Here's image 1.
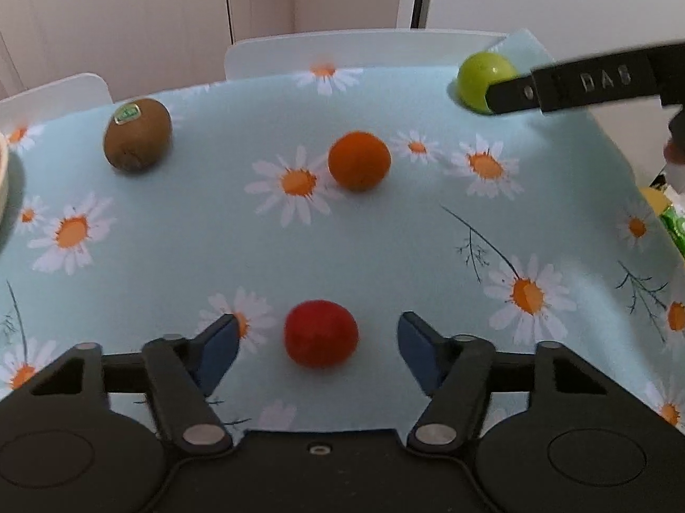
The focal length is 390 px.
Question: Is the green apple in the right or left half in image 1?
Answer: Right.

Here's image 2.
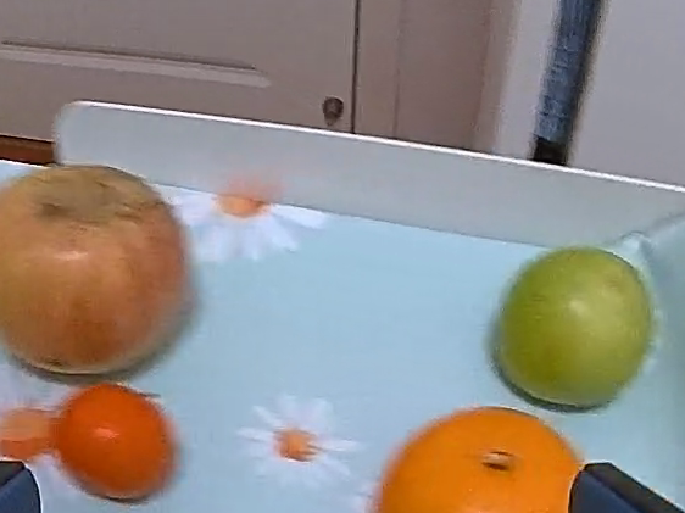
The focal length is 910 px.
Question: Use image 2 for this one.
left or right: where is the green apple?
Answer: Right.

